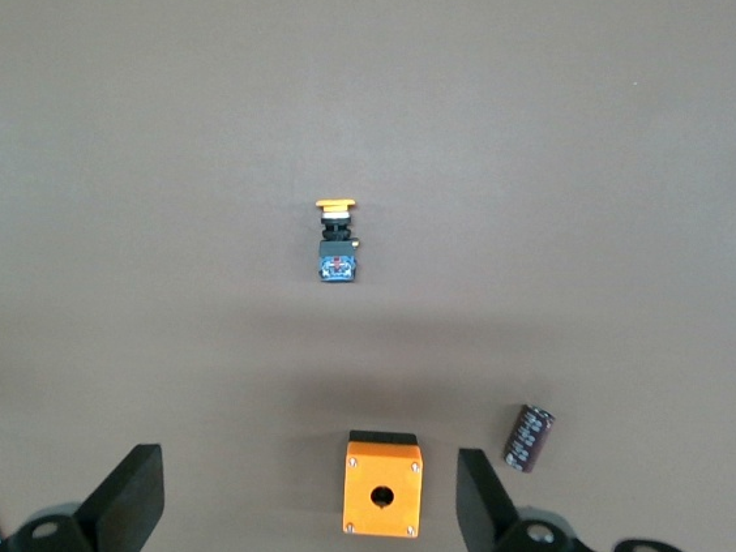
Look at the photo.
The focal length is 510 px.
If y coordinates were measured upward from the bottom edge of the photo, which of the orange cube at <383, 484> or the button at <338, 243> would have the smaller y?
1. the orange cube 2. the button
1

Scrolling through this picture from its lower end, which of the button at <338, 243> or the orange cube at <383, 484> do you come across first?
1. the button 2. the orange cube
2

